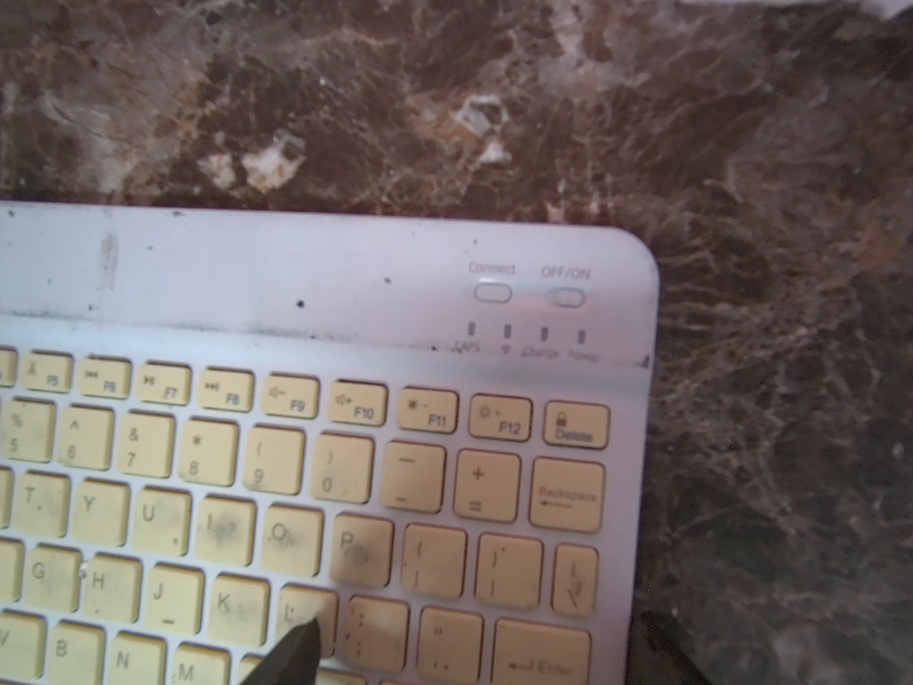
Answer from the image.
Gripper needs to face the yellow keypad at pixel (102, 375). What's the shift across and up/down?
Left 0.091 meters; up 0.045 meters

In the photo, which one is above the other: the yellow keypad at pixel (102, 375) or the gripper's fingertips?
The yellow keypad at pixel (102, 375)

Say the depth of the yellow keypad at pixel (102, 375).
0.107 meters

